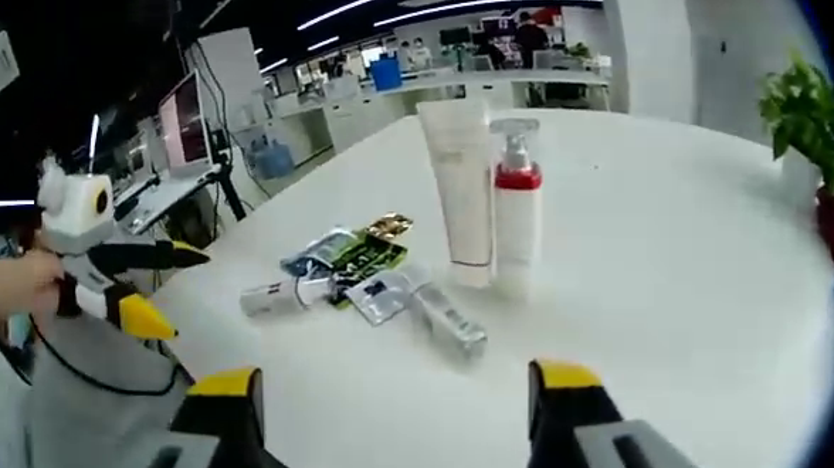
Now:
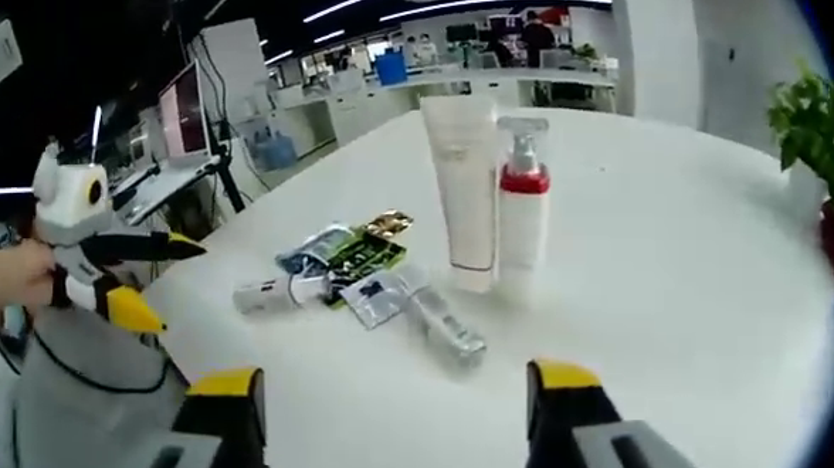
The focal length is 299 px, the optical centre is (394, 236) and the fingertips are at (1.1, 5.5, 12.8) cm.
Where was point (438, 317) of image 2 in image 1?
[440, 311]
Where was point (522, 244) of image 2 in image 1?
[518, 241]
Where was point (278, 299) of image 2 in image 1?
[284, 301]
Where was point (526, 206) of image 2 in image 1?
[519, 202]
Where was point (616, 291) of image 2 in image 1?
[610, 283]
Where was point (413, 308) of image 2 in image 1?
[416, 305]
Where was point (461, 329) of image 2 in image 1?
[463, 321]
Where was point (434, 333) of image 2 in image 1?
[438, 328]
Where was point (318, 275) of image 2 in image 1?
[323, 277]
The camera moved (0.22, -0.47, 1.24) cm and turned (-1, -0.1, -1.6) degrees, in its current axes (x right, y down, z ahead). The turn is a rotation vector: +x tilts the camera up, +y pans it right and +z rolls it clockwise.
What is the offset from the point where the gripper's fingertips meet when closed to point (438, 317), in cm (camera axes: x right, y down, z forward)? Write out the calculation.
In image 1: (440, 311)
Lens distortion: small
With the camera's turn undone = (440, 311) rotated by (1, 0.1, 1.6) degrees = (438, 307)
Disparity in y = 307 - 317 = -10 px
Pixels from centre = 307 - 236 = 71 px
Depth = (focal length * move down - pixels from centre * move ahead) / disparity = (299 * (-0.47) - 71 * 1.24) / (-10) = (-140.53 - 88.04) / (-10) = -228.57 / (-10) = 22.9 cm
Right of the camera ~ 3.5 cm
Down from the camera ~ 6.4 cm
Offset = (right, down, depth) - fingertips = (3.5, 6.4, 22.9) - (1.1, 5.5, 12.8) = (2.4, 0.9, 10.1) cm
Between the fingers? no
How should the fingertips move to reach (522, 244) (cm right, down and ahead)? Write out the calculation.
In image 1: (518, 241)
Lens distortion: small
With the camera's turn undone = (518, 241) rotated by (1, 0.1, 1.6) degrees = (518, 239)
Disparity in y = 239 - 244 = -5 px, too small to triangulate
Depth ~ 21.8 cm
Right of the camera ~ 10.0 cm
Down from the camera ~ 0.6 cm
Offset = (right, down, depth) - fingertips = (10.0, 0.6, 21.8) - (1.1, 5.5, 12.8) = (8.9, -4.9, 9.0) cm
Between the fingers? no
